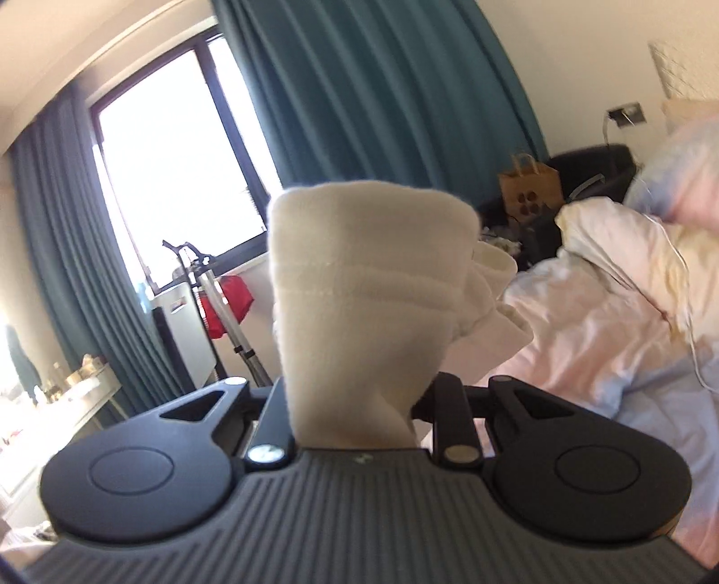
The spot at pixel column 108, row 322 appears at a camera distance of 1.44 m.
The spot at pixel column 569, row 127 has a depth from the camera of 1.32 m.
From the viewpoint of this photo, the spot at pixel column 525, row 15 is 1.10 m away.
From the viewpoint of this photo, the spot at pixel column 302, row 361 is 0.06 m away.
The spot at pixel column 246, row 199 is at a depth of 1.66 m.
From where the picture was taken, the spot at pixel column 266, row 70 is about 1.32 m away.
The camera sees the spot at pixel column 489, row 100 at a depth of 1.50 m.
